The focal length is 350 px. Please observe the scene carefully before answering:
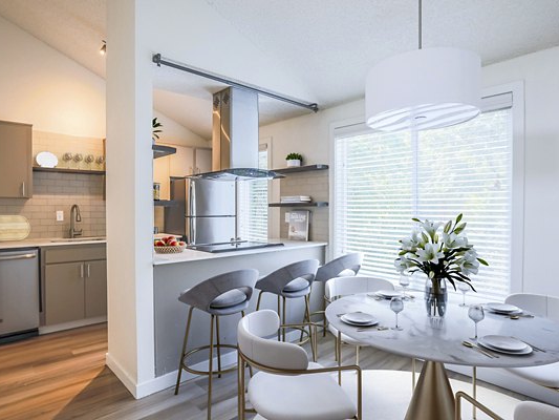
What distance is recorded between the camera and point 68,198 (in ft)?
15.1

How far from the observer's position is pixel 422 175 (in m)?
3.24

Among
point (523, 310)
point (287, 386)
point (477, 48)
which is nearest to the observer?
point (287, 386)

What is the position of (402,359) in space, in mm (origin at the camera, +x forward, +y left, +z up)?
(3196, -1110, -1354)

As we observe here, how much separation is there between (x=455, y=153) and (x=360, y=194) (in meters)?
1.04

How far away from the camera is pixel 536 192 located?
8.58 feet

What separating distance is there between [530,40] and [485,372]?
251 centimetres

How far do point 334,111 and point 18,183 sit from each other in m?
3.70

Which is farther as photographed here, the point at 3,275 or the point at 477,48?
the point at 3,275

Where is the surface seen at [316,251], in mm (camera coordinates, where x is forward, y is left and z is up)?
(3981, -414, -470)

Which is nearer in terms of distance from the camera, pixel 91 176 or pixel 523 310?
pixel 523 310

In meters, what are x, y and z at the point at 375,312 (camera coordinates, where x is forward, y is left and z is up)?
(2.05, -0.56, -0.59)

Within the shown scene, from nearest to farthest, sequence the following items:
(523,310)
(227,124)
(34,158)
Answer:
(523,310) < (227,124) < (34,158)

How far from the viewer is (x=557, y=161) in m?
2.52

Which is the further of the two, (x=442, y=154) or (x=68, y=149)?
(x=68, y=149)

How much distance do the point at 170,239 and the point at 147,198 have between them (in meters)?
0.60

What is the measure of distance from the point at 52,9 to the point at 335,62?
3.03m

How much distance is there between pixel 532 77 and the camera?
2643mm

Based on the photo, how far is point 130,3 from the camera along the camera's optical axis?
256 cm

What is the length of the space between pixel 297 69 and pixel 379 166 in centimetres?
130

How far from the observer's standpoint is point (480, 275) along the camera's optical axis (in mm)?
2926

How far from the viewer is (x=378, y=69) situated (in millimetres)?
1783

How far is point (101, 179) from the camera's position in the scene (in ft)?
15.9
